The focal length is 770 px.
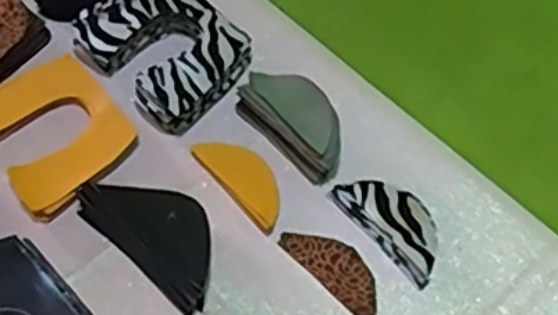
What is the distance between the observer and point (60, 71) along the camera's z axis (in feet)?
2.508

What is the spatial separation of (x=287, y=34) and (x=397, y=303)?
341 mm

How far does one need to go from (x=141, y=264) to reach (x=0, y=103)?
0.760 feet

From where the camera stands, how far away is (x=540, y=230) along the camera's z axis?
0.734 m

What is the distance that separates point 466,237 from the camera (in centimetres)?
71.8

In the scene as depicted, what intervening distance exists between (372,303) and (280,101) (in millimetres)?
205

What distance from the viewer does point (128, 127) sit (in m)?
0.721

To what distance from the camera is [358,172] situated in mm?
741

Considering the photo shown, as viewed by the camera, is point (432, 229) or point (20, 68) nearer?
point (432, 229)

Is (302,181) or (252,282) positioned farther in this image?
(302,181)

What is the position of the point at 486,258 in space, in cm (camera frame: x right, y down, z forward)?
(18.4, 9.0, 70.8)

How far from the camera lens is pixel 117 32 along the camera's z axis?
2.531ft

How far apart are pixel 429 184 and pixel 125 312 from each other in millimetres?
305

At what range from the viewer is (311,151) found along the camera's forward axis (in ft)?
2.331

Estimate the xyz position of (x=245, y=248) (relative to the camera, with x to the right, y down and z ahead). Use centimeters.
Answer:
(-3.0, 8.0, 68.4)

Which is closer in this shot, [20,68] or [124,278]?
[124,278]

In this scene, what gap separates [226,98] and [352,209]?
17.7 cm

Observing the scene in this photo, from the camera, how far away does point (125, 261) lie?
67.3 centimetres

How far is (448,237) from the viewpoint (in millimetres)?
711

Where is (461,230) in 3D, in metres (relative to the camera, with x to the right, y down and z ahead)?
(0.165, 0.066, 0.720)

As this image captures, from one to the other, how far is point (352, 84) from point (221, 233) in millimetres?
244
